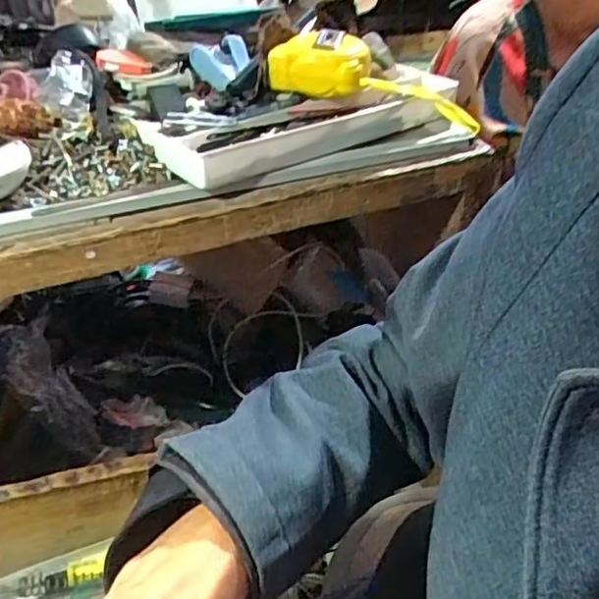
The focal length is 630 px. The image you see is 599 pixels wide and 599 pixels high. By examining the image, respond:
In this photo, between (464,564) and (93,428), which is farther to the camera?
(93,428)

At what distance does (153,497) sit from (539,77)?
1061mm

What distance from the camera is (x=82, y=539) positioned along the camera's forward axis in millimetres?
429

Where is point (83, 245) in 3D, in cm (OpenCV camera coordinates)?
(-15.0, -3.8, 44.0)

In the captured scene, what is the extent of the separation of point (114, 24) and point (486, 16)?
0.775 metres

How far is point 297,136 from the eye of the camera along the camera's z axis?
48.4 centimetres

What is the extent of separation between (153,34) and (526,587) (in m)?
0.509

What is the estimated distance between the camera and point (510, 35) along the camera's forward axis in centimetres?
107.9

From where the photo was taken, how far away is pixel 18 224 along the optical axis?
434 millimetres

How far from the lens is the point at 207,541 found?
1.013ft

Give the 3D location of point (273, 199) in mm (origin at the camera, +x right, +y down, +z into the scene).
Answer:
(-20, -76, 479)

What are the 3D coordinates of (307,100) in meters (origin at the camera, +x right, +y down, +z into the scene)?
(0.007, -0.166, 0.529)

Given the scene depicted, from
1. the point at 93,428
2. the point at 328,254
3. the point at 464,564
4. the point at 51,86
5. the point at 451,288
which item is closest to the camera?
the point at 464,564

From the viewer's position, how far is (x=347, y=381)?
0.403 m

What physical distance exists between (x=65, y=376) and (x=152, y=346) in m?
0.107

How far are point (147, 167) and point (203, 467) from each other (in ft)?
0.819

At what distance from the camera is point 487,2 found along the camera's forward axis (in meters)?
1.126

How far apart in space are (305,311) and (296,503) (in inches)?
19.74

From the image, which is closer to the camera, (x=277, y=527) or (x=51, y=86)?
(x=277, y=527)

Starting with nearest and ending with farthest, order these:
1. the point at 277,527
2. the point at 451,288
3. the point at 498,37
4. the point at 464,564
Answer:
1. the point at 464,564
2. the point at 277,527
3. the point at 451,288
4. the point at 498,37

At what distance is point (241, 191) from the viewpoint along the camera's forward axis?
48.0 centimetres

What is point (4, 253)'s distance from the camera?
1.388ft

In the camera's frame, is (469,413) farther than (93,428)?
No
